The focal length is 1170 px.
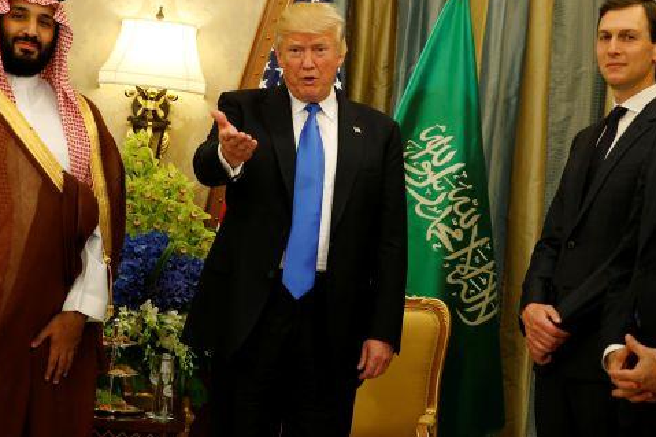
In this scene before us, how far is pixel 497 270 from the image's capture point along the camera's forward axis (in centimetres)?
540

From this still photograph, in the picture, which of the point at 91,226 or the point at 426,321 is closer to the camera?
the point at 91,226

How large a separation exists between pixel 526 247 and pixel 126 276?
2.06 metres

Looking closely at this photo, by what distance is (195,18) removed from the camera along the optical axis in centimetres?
532

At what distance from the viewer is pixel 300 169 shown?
11.1 feet

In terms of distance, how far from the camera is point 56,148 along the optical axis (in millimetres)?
3520

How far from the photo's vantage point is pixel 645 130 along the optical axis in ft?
10.8

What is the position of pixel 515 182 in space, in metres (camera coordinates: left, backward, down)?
(-0.88, -5.48, -0.17)

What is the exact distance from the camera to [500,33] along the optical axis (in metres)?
5.46

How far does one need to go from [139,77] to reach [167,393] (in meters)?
1.59

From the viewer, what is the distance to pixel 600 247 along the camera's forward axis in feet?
10.6

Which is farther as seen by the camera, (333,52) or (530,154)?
(530,154)

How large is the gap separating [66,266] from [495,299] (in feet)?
7.14

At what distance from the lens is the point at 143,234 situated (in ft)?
13.9

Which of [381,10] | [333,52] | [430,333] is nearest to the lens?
[333,52]

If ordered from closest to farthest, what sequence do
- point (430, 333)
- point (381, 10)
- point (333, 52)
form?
1. point (333, 52)
2. point (430, 333)
3. point (381, 10)

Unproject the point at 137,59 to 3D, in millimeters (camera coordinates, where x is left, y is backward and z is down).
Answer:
(825, -5052, -688)

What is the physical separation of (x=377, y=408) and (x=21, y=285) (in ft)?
5.36

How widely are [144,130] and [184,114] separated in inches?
9.6

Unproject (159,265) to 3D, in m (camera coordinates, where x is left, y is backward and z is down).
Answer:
(0.61, -4.23, 0.17)

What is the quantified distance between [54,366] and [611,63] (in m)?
1.86

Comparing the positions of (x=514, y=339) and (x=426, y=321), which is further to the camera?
(x=514, y=339)

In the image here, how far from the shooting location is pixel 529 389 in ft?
17.9
